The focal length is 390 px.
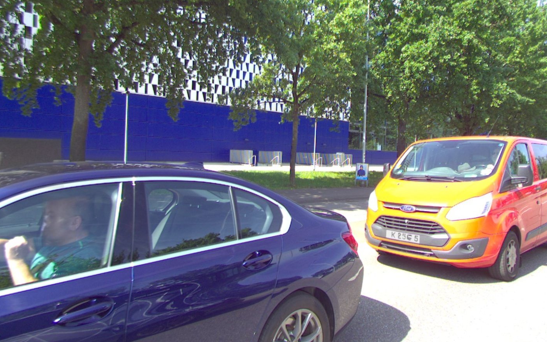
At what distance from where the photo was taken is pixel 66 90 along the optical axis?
16.7 m

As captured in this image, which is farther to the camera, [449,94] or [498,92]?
[449,94]

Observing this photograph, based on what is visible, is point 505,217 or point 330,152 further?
point 330,152

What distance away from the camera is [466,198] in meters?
4.91

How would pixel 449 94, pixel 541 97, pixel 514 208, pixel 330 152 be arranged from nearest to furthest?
pixel 514 208, pixel 449 94, pixel 541 97, pixel 330 152

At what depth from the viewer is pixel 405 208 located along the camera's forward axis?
528 centimetres

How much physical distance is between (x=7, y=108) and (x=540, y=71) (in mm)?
34272

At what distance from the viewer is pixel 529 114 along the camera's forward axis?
103 ft

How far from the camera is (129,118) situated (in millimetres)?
27357

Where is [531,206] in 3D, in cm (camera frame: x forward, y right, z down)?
(548, 360, 47)

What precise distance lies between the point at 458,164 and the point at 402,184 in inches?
69.9

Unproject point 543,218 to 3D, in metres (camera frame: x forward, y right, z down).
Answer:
(5.97, 4.10, 0.69)

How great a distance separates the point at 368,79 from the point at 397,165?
13868mm

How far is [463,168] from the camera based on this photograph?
5692mm

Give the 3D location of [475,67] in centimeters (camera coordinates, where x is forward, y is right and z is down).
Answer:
(2249, 1173, -581)

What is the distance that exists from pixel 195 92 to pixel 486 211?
3404cm

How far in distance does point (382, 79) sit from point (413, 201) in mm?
20436

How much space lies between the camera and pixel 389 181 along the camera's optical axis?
19.5 ft

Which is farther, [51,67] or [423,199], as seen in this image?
[51,67]

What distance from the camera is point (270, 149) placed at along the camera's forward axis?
3631 cm

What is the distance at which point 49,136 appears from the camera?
949 inches

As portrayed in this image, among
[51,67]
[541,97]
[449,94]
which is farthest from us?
[541,97]

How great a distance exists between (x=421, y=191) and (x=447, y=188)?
32 cm
